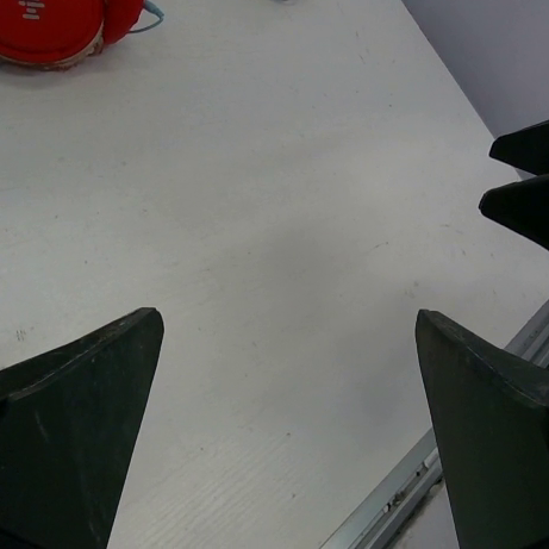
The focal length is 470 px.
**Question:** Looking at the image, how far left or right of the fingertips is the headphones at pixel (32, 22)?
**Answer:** left: 16.3cm

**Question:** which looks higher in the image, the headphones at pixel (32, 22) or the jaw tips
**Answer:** the headphones at pixel (32, 22)

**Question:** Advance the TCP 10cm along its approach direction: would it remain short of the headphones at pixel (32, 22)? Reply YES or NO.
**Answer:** YES

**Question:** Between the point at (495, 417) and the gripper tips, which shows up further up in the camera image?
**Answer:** the gripper tips

